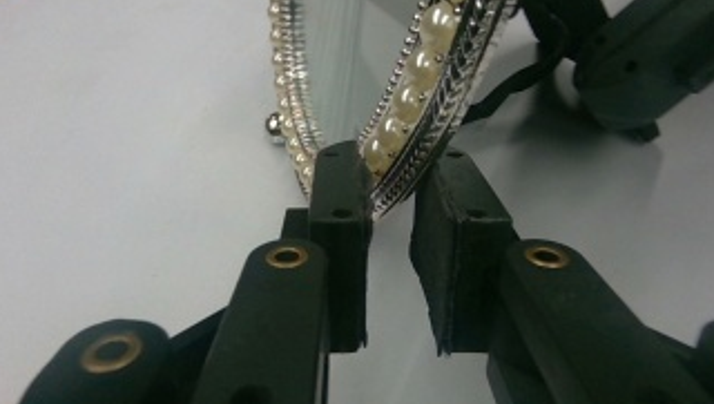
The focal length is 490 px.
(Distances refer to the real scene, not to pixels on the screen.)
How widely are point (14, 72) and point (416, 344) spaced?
0.251 meters

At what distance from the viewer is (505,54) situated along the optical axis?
0.653ft

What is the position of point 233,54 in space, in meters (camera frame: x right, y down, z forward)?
(-0.059, -0.070, 0.229)

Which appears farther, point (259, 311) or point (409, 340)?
point (409, 340)

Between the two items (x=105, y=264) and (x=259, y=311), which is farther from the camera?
(x=105, y=264)

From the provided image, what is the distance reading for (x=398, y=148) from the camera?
9.3 cm

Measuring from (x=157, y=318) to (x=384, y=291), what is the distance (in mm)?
72

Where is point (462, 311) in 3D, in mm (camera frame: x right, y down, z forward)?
(18, 19, 84)

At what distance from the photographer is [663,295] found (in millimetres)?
131

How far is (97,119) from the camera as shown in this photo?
217 millimetres

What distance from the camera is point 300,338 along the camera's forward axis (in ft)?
0.199

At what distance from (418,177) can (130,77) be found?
19.2 cm

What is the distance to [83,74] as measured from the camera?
23.9cm

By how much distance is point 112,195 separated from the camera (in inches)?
7.35

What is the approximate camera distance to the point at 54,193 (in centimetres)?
19.2

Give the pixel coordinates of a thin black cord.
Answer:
[516,90]

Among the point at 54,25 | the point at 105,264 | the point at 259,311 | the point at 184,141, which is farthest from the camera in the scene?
the point at 54,25

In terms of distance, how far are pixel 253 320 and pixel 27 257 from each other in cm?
15.4
